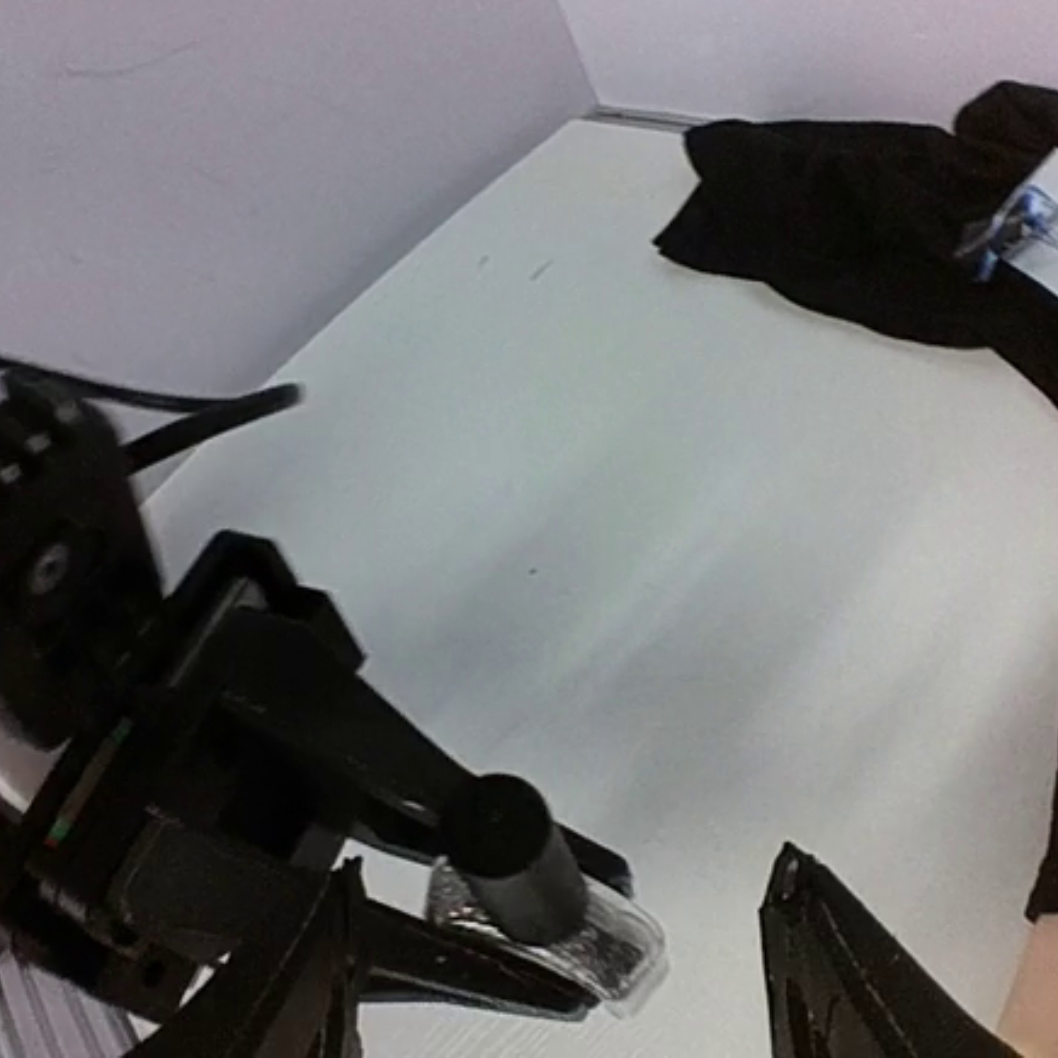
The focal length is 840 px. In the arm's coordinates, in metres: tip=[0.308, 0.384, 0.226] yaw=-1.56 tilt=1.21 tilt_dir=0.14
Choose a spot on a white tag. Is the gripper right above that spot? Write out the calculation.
White tag: pixel (1037, 222)
Going straight down, the gripper lands at: (665, 940)
Error right in the image ≈ 0.197 m
Error up in the image ≈ 0.321 m
Image right, in the arm's axes = (cos(yaw), sin(yaw)) = (cos(-1.56), sin(-1.56)) = (0.011, -1.000)
Image up, in the arm's axes = (-sin(yaw), cos(yaw)) = (1.000, 0.011)
Move = error right * image right + error up * image up = 0.197 * (0.011, -1.000) + 0.321 * (1.000, 0.011) = (0.323, -0.193) m
Goal = tip + move = (0.308, 0.384) + (0.323, -0.193) = (0.631, 0.191) m
Length of the move = sqrt(0.323^2 + (-0.193)^2) = 0.376 m
Lined up (within 0.02 m)? 0.376 >= 0.02, so no
